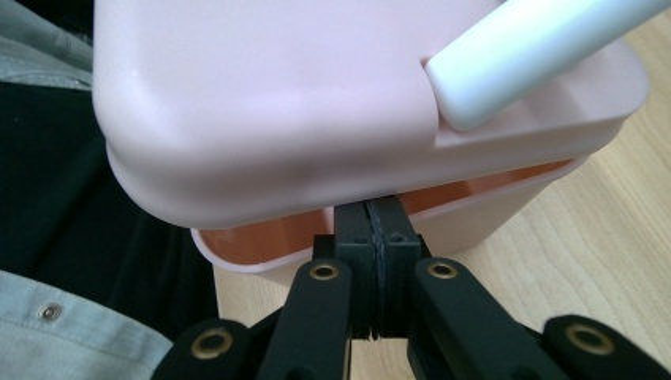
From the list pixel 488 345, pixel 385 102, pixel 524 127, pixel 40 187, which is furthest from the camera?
pixel 40 187

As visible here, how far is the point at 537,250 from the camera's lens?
8.99 inches

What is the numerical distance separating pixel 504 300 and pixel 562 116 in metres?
0.15

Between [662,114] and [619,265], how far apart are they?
124 mm

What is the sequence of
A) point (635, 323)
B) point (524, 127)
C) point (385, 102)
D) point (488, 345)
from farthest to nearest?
point (635, 323) → point (524, 127) → point (385, 102) → point (488, 345)

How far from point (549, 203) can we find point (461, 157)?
192 millimetres

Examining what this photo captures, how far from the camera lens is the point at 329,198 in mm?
87

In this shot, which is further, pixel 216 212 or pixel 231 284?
pixel 231 284

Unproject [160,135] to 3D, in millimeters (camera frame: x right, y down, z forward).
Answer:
(-32, -10, 62)

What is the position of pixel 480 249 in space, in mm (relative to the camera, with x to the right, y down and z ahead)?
(99, 41, 234)

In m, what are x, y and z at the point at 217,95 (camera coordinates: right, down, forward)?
(-0.022, -0.018, 0.064)

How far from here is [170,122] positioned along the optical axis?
0.06 meters

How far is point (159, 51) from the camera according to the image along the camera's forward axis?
0.07 meters

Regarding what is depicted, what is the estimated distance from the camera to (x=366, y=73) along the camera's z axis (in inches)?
2.87

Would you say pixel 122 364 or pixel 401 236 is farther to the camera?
pixel 122 364

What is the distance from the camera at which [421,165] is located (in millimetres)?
86

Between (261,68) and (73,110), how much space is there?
0.990 ft

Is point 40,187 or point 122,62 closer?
point 122,62

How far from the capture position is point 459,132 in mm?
84

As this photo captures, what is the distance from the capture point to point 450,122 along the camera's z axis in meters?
0.08

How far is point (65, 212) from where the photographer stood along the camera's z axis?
0.789 feet

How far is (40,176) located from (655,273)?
0.41 metres

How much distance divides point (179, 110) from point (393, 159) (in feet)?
0.15
